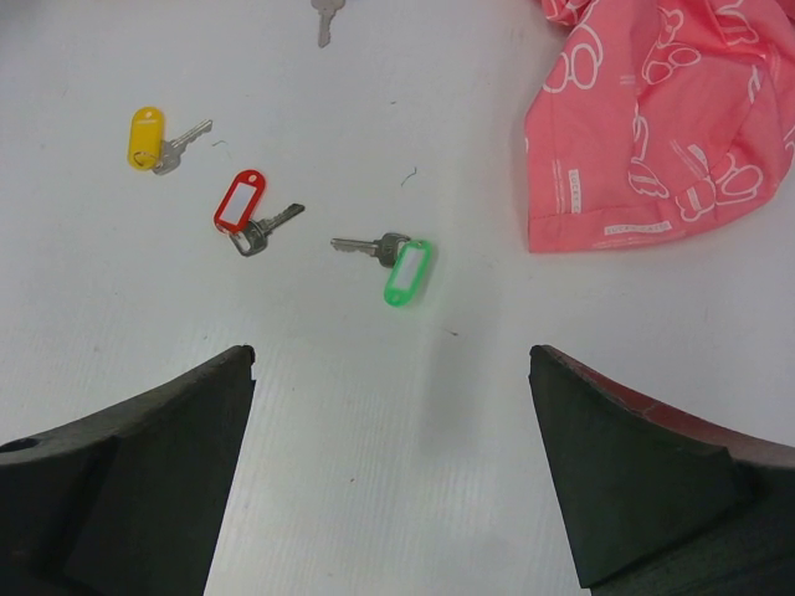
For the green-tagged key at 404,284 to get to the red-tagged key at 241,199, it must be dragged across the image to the left.
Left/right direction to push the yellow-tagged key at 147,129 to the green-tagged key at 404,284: right.
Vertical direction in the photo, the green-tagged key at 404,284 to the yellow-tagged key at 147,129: up.
